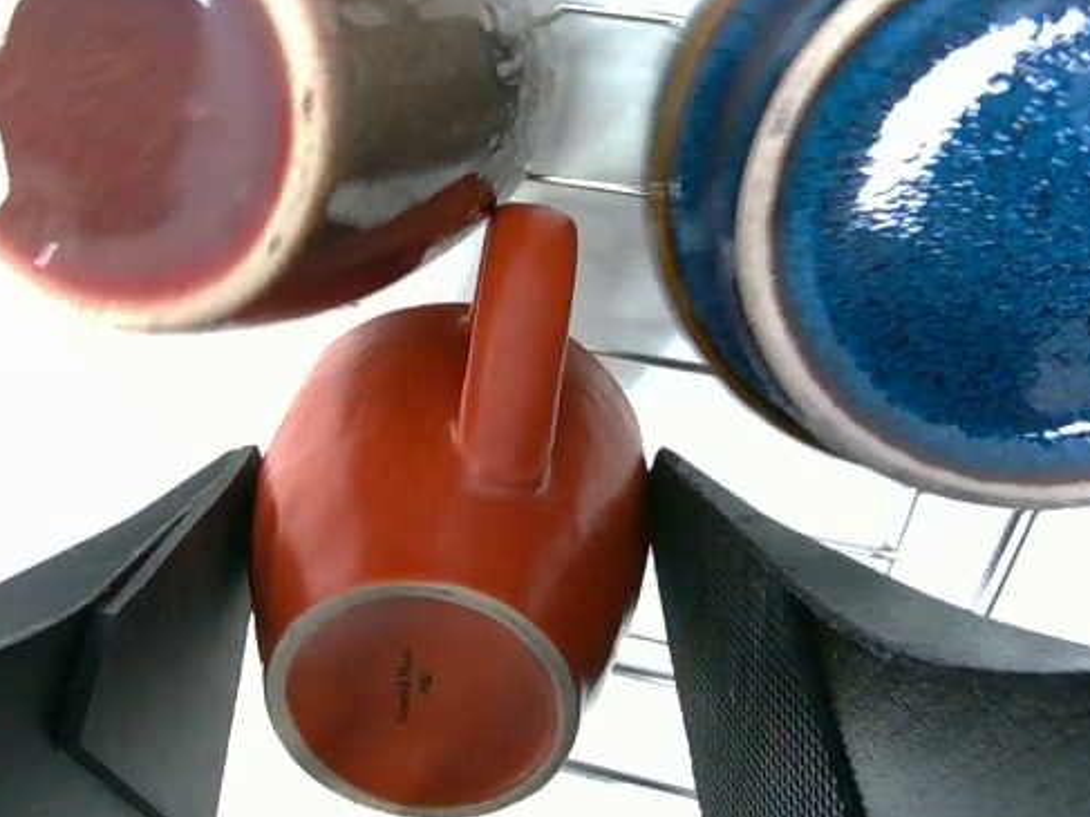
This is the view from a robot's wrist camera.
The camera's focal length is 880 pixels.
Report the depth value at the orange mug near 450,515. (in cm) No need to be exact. 11 cm
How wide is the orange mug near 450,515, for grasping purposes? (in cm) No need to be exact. 5 cm
